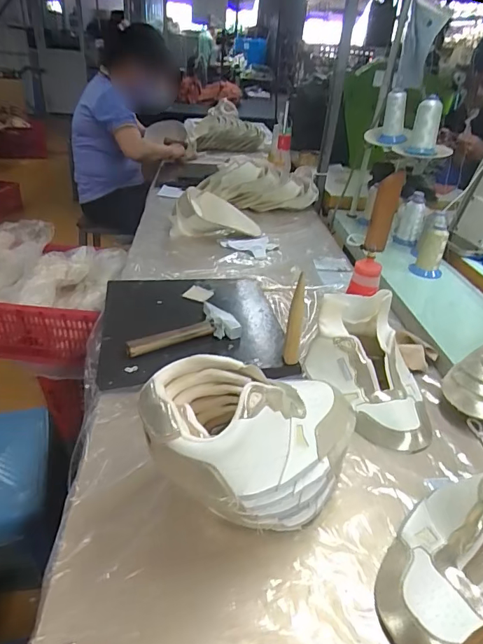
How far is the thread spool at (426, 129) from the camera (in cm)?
93.9
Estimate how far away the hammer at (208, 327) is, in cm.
72.2
